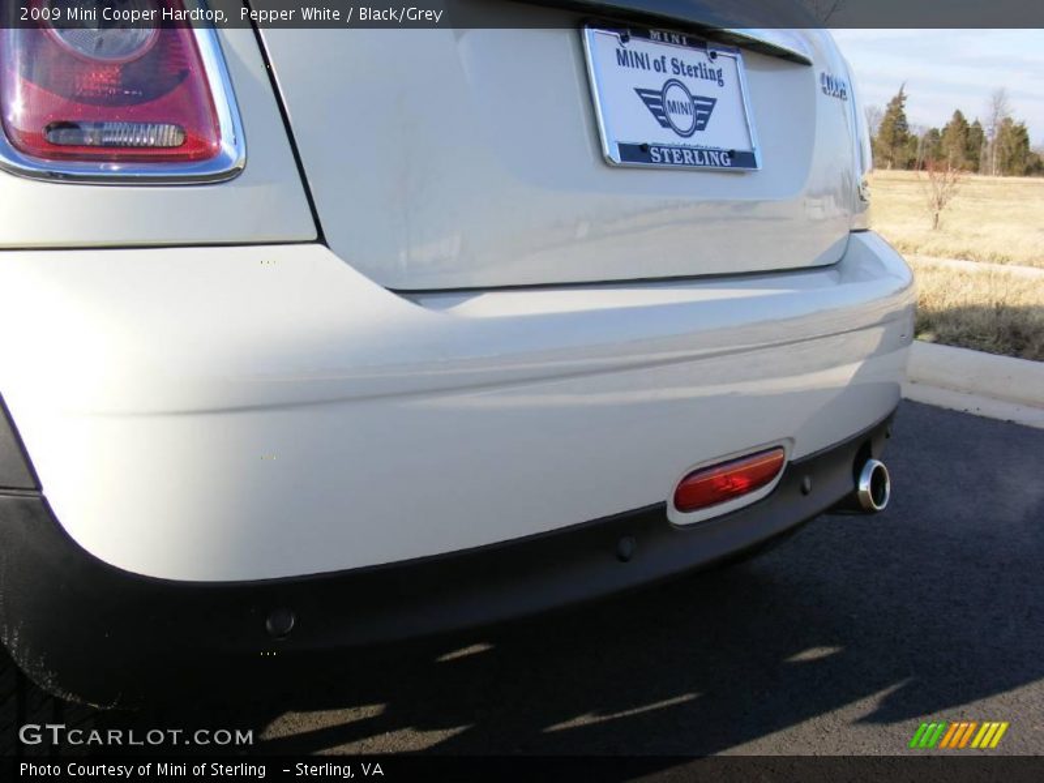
The direct distance between the chrome trim strip seen at (770, 42) and the license plate seen at (670, 101) works out to 0.24 m.
Taking depth into account, the rear hatch panel seen at (540, 165) and the taillight lens seen at (728, 480) are 0.46 m apart.
The z-distance from the camera to the chrome trim strip seen at (770, 42) is 2.21 m.
The license plate seen at (670, 101) sits 2.05 m from the camera.
